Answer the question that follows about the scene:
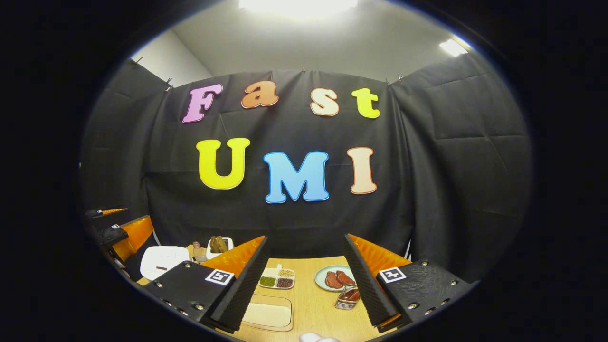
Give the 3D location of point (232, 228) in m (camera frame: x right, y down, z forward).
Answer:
(-0.414, 0.349, 0.758)

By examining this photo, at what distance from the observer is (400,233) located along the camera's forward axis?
78.7cm

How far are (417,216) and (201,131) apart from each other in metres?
1.436

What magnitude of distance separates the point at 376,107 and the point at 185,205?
4.994 feet

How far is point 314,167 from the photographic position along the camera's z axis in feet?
2.745

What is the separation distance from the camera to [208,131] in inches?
29.73

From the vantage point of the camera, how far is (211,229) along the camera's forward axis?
2.427 ft

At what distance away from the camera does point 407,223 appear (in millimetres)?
782

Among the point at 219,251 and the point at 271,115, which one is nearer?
the point at 219,251

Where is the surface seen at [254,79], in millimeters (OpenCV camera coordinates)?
(-343, -743, 817)

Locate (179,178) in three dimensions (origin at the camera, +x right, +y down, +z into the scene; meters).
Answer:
(-0.780, 0.027, 0.714)

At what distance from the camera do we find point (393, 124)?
3.066 feet

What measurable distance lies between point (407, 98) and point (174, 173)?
1748mm

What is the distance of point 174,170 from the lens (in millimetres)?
706

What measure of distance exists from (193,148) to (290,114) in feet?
2.105

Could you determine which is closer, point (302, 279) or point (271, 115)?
point (302, 279)

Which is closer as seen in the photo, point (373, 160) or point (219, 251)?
point (219, 251)

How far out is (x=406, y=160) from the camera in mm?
868

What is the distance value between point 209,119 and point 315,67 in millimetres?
971

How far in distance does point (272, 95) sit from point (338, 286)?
1181 mm

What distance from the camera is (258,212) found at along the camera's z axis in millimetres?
785
